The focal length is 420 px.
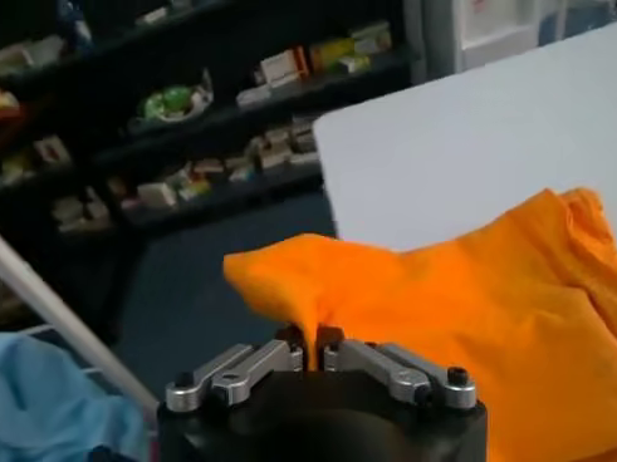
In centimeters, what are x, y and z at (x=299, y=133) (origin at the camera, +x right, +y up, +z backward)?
(-4.1, 41.8, -179.3)

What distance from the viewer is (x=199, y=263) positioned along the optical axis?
1710 millimetres

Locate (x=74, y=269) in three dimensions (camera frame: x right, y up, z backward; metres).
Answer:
(-1.118, -0.183, -1.906)

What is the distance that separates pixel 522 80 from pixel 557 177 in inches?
7.74

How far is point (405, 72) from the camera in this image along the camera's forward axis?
1.75 metres

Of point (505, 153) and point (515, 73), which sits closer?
point (505, 153)

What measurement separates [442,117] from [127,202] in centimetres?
172.6

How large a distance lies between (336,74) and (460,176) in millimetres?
1279

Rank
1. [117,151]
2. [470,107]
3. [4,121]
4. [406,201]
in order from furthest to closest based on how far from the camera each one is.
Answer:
1. [117,151]
2. [4,121]
3. [470,107]
4. [406,201]

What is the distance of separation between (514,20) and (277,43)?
852 mm

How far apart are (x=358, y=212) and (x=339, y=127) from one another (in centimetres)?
18.5

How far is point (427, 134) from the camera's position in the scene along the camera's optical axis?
0.48 m

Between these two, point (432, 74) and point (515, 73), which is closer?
point (515, 73)

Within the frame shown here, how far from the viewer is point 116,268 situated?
1.78m

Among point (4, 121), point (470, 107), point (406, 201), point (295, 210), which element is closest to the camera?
point (406, 201)

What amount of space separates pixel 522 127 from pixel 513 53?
4.076 feet

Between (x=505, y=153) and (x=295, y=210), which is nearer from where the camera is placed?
(x=505, y=153)

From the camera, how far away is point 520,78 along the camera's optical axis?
517 millimetres

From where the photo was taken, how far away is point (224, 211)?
1942 mm

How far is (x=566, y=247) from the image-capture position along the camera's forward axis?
306 millimetres

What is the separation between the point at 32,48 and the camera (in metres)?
1.48

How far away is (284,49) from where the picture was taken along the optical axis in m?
1.69

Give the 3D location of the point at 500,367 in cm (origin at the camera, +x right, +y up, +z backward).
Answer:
(12.2, -8.7, -26.9)
